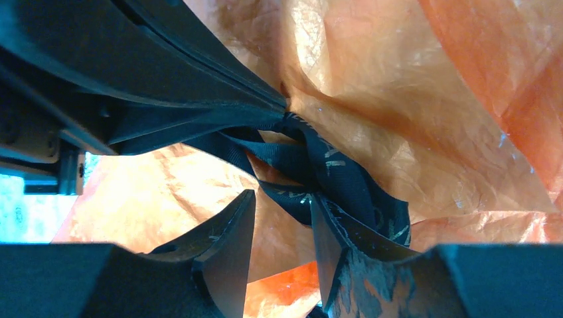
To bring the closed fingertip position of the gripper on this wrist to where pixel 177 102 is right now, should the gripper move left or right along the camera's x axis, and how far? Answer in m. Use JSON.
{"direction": "left", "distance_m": 0.032}

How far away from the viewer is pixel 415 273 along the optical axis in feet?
0.131

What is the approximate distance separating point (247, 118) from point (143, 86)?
6.3 cm

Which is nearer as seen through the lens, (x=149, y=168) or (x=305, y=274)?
(x=305, y=274)

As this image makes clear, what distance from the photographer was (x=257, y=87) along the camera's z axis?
0.415 ft

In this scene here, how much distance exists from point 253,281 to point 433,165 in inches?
4.46

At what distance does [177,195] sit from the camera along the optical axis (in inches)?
6.86

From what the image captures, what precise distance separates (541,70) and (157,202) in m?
0.197

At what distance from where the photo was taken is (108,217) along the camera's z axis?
185 millimetres

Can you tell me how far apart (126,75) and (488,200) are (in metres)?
0.135

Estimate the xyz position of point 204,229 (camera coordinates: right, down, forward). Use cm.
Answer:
(-2.6, 2.2, 9.3)

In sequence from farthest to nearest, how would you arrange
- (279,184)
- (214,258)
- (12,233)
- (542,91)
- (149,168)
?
1. (12,233)
2. (149,168)
3. (279,184)
4. (542,91)
5. (214,258)

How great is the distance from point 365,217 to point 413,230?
28 millimetres

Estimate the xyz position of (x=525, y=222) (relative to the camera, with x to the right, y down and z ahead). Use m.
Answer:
(0.098, 0.025, 0.116)

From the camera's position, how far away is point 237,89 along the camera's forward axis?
114mm

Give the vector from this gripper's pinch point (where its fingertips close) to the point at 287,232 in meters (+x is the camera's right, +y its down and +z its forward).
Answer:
(0.002, 0.020, 0.006)

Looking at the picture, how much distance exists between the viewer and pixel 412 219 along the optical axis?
0.125 metres

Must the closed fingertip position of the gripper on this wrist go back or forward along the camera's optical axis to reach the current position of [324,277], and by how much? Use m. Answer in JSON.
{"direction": "back", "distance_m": 0.045}

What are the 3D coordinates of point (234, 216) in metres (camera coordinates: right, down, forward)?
(-0.018, 0.020, 0.105)

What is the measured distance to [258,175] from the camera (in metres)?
0.151

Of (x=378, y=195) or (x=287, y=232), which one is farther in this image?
(x=287, y=232)

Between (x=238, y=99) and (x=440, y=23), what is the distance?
82 millimetres

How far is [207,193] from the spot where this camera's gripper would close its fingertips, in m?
0.048

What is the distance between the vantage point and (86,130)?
8.8 cm

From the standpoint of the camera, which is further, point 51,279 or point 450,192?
point 450,192

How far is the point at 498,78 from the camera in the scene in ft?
0.354

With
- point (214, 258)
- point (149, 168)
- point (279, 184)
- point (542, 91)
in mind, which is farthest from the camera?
point (149, 168)
